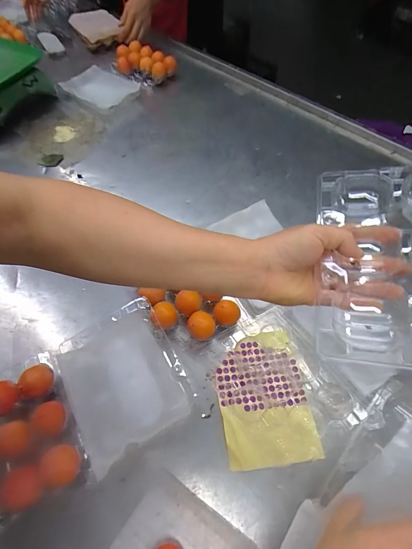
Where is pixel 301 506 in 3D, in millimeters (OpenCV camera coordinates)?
(123, 298, 389)

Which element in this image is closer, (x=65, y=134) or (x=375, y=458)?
(x=375, y=458)

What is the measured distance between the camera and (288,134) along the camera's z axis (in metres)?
0.798

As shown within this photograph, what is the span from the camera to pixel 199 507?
390mm

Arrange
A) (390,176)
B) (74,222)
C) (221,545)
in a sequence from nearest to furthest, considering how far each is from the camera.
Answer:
1. (74,222)
2. (390,176)
3. (221,545)

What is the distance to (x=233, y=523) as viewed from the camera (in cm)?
37.9

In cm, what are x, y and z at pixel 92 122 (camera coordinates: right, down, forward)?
(-30.9, -41.4, 82.4)

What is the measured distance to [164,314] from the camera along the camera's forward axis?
485 mm

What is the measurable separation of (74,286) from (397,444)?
1.772ft

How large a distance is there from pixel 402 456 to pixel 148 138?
31.62 inches

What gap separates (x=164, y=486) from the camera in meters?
0.402

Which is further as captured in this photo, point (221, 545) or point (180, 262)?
point (221, 545)

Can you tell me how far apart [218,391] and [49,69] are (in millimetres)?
982

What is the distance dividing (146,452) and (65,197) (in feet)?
1.157

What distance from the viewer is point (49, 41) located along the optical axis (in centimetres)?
106.3

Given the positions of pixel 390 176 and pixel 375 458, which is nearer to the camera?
pixel 390 176

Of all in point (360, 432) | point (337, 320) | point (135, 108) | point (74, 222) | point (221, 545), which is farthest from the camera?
point (135, 108)

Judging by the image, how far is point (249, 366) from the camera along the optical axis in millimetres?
482

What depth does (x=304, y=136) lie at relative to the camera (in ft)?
2.664

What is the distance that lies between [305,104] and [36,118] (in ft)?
2.481

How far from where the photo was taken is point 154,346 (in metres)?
0.455

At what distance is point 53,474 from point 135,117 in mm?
849

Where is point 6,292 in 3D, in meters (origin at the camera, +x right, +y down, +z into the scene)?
(-0.364, 0.033, 0.555)
